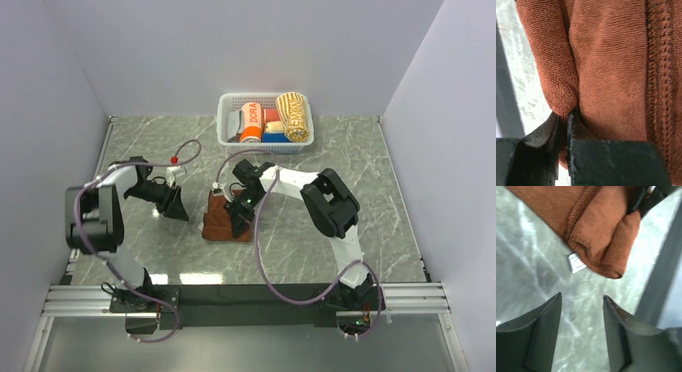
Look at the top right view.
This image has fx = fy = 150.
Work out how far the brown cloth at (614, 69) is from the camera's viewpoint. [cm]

9.5

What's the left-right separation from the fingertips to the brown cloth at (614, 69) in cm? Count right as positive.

+3.3

